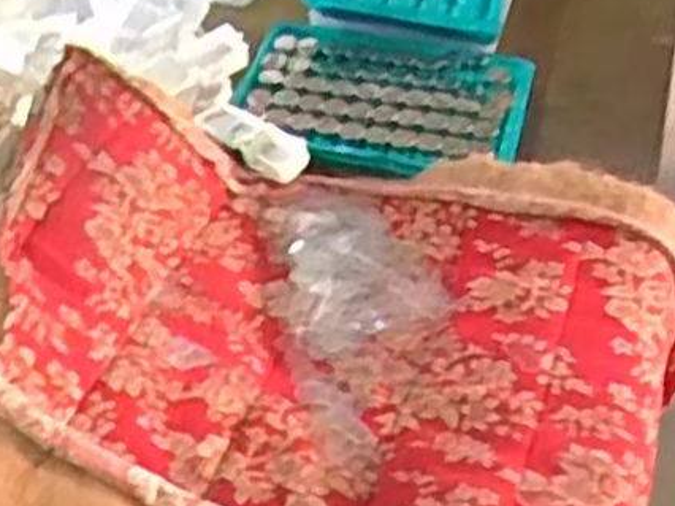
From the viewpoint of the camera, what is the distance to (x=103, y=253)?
423 mm

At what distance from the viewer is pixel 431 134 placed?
51.1 cm

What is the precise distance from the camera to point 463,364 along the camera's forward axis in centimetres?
42.1

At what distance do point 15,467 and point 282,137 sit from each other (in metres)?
0.20

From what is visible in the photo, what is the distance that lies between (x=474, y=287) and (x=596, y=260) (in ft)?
0.17

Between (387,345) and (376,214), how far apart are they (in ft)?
0.23

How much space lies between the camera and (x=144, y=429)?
0.38m

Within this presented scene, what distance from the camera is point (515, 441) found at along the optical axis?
39.0 cm

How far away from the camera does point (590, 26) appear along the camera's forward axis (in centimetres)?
65.9

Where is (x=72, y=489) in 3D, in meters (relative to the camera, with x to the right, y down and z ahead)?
(-0.082, 0.073, 0.354)

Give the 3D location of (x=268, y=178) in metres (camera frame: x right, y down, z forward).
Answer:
(-0.030, -0.032, 0.491)

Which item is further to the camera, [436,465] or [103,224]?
[103,224]

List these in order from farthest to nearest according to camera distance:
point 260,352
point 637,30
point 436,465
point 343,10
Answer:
1. point 637,30
2. point 343,10
3. point 260,352
4. point 436,465

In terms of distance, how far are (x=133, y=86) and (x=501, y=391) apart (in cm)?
19.2

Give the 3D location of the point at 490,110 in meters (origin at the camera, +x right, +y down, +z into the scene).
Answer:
(0.070, -0.065, 0.523)

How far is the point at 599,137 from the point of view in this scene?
1.808 ft

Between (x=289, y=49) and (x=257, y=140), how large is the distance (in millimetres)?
77

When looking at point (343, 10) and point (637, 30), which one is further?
point (637, 30)

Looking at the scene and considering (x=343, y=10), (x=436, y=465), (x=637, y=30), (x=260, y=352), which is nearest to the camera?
(x=436, y=465)

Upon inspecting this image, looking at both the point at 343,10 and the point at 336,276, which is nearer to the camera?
the point at 336,276

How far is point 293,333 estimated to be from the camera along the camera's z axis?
43.1 cm

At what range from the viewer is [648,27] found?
0.64 meters

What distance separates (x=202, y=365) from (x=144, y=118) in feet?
0.37
